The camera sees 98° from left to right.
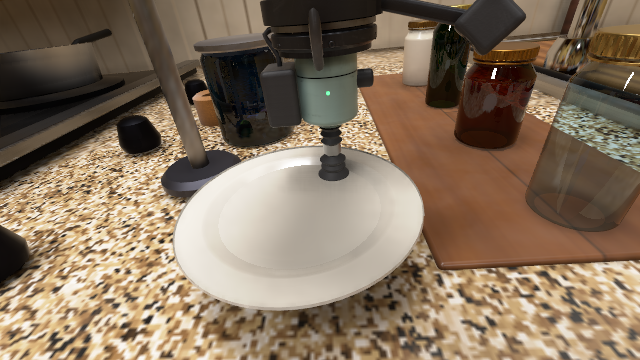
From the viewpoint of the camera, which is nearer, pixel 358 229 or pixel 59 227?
pixel 358 229

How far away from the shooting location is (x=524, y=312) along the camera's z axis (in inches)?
6.44

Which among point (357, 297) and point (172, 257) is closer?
point (357, 297)

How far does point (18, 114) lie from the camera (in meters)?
0.57

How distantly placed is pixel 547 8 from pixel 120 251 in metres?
1.31

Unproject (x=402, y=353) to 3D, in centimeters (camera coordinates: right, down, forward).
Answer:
(4.5, 9.4, 15.1)

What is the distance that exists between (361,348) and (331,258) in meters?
0.06

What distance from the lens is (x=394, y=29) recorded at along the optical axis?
0.96 metres

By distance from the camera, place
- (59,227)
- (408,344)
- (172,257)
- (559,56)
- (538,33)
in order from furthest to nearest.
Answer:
(538,33) > (559,56) > (59,227) > (172,257) > (408,344)

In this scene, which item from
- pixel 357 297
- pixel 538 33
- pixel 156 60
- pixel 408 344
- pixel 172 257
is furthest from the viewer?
pixel 538 33

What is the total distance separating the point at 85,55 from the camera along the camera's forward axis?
66.7 centimetres

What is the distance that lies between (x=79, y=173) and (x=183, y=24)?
798mm

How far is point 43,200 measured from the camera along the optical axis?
0.32 m

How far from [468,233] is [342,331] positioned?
0.12m

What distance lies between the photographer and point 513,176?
10.68 inches

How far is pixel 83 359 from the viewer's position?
0.534 feet

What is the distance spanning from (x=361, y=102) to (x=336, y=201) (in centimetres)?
37.5

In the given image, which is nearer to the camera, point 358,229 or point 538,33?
point 358,229

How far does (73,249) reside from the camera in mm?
245

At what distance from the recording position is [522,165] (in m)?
0.29

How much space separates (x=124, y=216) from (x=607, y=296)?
1.274 feet

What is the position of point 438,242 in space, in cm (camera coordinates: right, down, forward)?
(8.9, 4.7, 20.8)

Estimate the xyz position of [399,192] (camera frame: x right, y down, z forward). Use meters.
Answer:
(0.053, 0.008, 0.184)
